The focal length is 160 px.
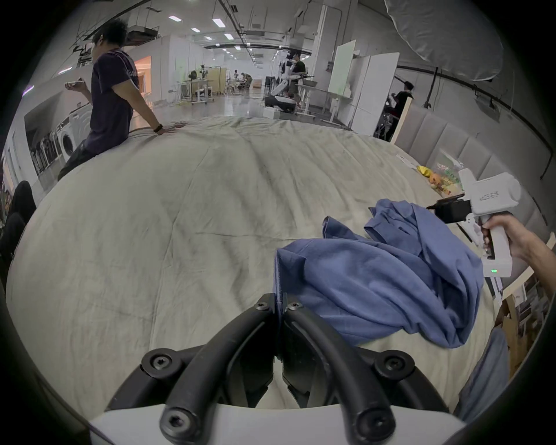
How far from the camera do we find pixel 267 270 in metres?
0.195

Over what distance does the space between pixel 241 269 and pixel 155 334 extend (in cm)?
13.2

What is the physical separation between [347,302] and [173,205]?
0.295m

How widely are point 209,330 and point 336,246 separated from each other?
0.562ft

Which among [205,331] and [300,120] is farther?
[300,120]

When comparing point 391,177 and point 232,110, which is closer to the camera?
point 391,177

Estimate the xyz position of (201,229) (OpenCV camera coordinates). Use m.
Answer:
(-0.110, 0.010, 0.220)

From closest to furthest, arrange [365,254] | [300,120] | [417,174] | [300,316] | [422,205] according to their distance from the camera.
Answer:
[300,316], [365,254], [422,205], [417,174], [300,120]

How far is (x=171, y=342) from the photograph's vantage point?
117 millimetres

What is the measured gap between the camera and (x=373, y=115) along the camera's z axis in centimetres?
203.4

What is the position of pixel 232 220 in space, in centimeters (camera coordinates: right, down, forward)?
(-6.8, -0.4, 24.1)

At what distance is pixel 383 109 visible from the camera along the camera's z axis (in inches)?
70.49

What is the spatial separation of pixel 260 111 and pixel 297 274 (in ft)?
12.882

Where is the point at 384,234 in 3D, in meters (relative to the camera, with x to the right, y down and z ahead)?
(0.175, 0.019, 0.236)

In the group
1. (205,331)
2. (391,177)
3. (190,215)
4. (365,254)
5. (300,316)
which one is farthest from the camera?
(391,177)

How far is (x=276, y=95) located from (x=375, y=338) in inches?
163.48

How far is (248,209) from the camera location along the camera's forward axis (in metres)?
0.260

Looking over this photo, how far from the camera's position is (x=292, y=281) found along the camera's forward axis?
18.0cm

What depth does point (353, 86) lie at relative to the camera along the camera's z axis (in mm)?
2459

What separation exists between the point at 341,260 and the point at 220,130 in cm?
59.3

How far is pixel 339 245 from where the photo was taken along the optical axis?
187 millimetres

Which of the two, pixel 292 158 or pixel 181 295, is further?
pixel 292 158

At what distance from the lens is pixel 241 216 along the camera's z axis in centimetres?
24.8
